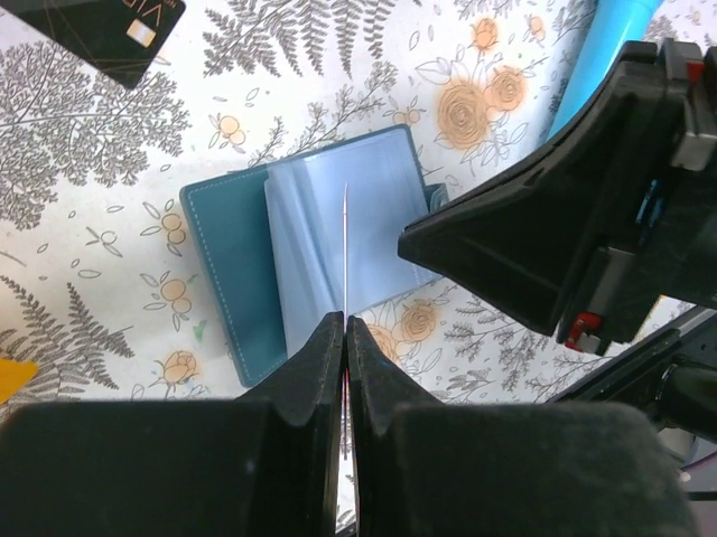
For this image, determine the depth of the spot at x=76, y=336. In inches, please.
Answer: 8.8
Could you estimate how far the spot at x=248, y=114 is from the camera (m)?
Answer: 0.241
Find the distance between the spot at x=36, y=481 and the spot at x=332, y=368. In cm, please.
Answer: 7.2
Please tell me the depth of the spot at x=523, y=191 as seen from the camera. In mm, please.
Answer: 156
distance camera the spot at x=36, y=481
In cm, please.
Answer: 3.0
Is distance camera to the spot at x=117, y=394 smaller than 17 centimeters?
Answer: no
